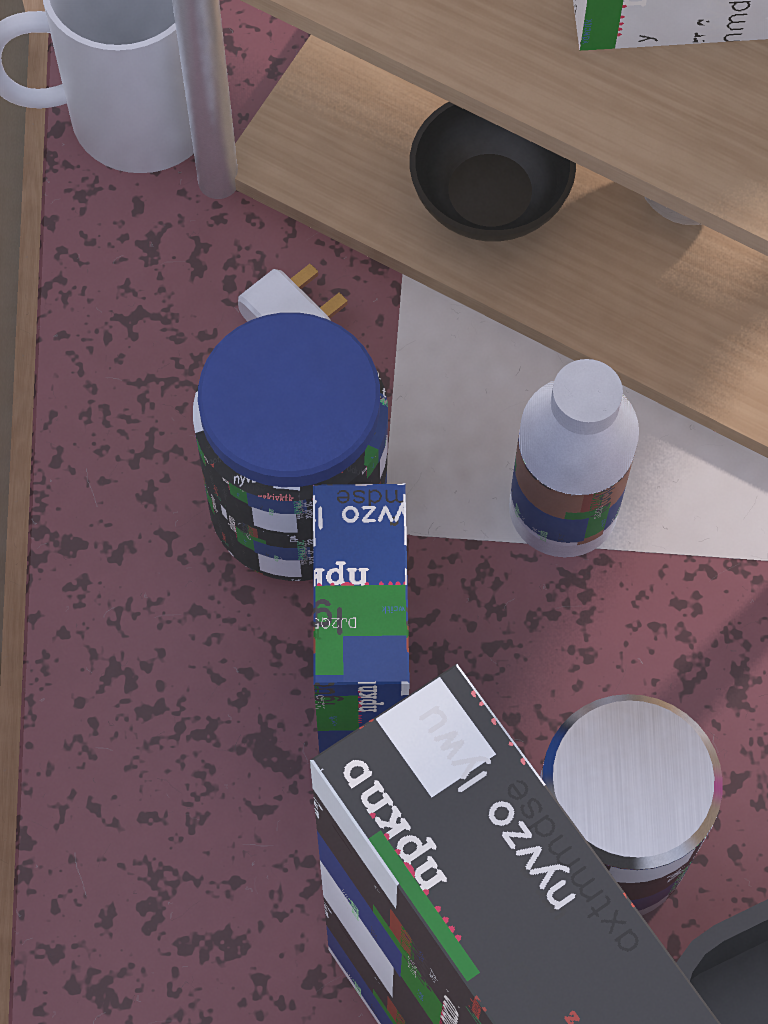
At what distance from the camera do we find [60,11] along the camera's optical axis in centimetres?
107.4

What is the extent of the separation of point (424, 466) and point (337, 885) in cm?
30.3

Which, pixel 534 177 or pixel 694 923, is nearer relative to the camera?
pixel 694 923

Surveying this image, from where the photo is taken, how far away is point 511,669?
1.02 m

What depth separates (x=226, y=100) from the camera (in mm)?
1046

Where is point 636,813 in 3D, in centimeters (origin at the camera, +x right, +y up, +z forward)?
(10.2, -12.2, 88.6)

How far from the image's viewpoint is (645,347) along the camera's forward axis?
107.6cm

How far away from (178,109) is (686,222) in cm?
25.8

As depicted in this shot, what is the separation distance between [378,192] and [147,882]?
0.37 meters

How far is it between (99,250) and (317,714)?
340 millimetres

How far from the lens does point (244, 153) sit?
1118 mm

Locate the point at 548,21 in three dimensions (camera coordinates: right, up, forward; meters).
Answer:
(0.071, 0.212, 0.943)

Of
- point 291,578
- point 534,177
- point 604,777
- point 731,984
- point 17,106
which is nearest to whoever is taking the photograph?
point 604,777

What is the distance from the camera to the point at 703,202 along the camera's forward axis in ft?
2.98

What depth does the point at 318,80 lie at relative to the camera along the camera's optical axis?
113.5 cm

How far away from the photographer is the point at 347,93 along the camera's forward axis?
1132 millimetres

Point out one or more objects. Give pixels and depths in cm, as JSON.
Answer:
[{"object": "bottle", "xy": [573, 460], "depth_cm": 95.5}, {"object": "can", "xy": [637, 789], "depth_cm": 89.0}]
